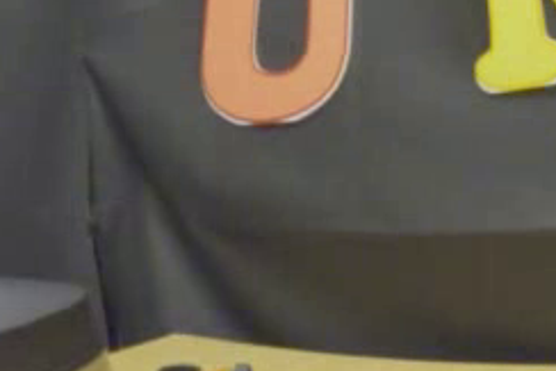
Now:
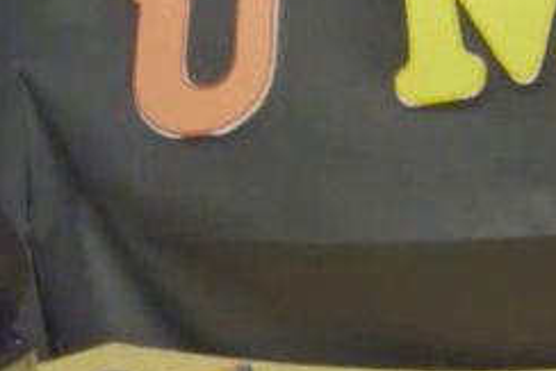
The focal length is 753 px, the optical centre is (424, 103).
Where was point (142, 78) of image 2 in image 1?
[210, 64]
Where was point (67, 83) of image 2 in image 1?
[132, 69]
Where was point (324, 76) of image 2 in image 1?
[401, 62]
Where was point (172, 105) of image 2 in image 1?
[241, 92]
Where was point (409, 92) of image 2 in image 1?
[490, 79]
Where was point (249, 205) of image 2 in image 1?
[323, 194]
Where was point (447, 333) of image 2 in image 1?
[527, 326]
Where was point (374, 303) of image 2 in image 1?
[452, 295]
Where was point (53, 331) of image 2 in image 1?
[114, 323]
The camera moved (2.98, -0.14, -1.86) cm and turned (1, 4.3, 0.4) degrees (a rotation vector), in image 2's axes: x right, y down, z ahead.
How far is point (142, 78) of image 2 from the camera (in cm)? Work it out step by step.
In image 1: (210, 64)
Lens distortion: too large to triangulate
Depth by eye ≈ 109.7 cm
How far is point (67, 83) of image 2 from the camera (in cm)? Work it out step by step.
In image 1: (132, 69)
Lens distortion: too large to triangulate
Depth by eye ≈ 116.8 cm
